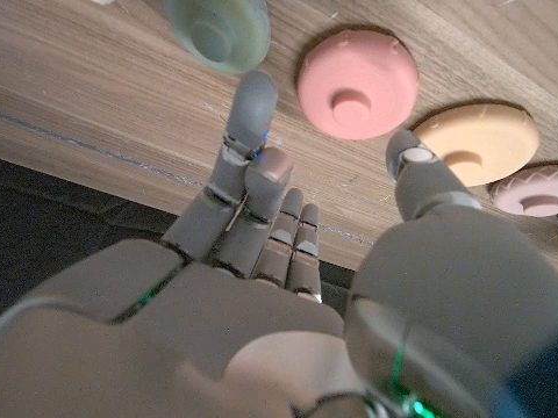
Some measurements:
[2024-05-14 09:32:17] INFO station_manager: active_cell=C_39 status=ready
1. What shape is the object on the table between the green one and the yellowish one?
Round, like a disc
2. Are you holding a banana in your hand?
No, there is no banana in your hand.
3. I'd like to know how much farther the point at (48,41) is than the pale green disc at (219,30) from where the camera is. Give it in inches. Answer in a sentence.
From the viewpoint, the point at (48,41) is farther than the pale green disc at (219,30) by approximately 3.1 in.
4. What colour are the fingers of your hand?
Your fingers are grey.
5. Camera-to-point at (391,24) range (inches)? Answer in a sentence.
The estimated depth of the point at (391,24) from the camera is 6.0 in.
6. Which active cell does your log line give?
C_39
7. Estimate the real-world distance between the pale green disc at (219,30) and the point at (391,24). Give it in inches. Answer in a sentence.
The pale green disc at (219,30) and the point at (391,24) sit about 3.9 in from each other.
